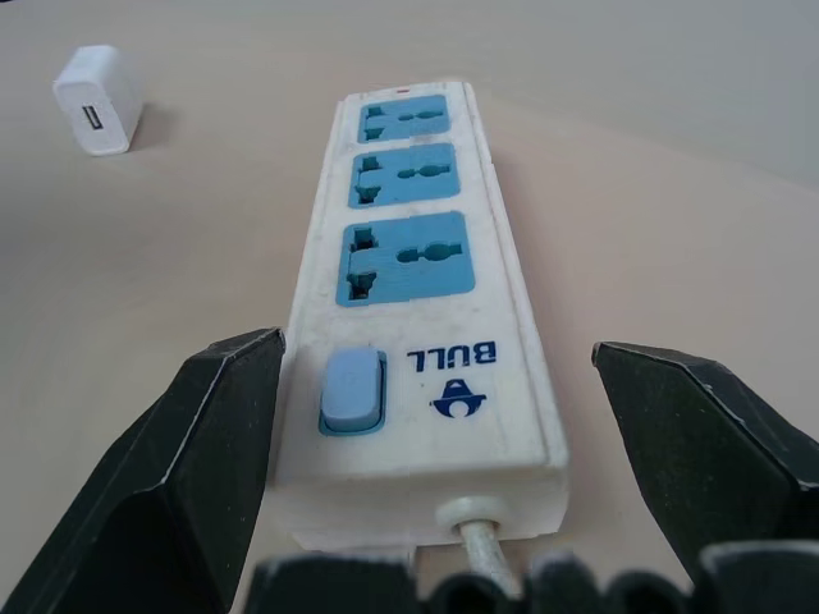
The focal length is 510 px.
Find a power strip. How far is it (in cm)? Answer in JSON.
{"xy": [416, 308], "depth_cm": 11.5}
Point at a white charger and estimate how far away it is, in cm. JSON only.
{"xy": [97, 83], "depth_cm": 22.3}
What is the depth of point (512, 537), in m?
0.101
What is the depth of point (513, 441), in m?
0.089
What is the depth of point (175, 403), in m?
0.067
